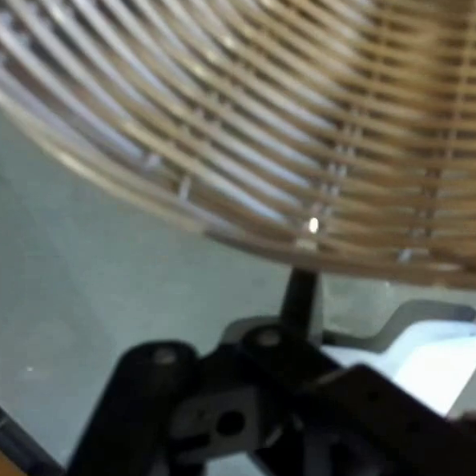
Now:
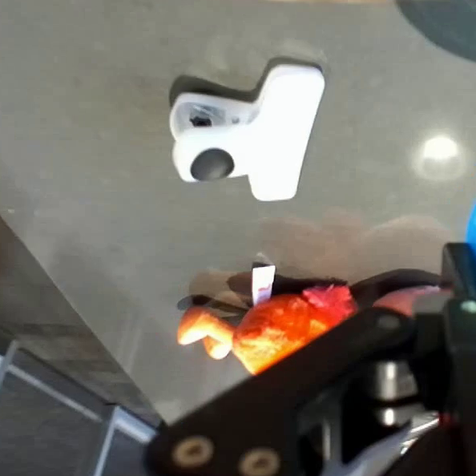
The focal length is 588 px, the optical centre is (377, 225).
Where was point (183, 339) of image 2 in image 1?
out of view
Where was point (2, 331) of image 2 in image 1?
out of view
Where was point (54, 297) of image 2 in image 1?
hidden
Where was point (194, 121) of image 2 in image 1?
hidden
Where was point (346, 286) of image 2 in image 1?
out of view
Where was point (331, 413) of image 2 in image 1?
on the gripper
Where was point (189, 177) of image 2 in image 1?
hidden
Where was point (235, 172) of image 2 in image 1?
hidden
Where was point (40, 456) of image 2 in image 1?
out of view
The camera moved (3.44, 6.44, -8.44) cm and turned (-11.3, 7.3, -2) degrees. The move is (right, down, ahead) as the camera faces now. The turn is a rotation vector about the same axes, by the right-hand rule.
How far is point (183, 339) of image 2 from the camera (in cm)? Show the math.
Same point in image 1: out of view, so can't triangulate
Estimated depth ≈ 47.5 cm
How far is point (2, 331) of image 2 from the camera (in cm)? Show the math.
Same point in image 1: out of view, so can't triangulate
Estimated depth ≈ 270.7 cm
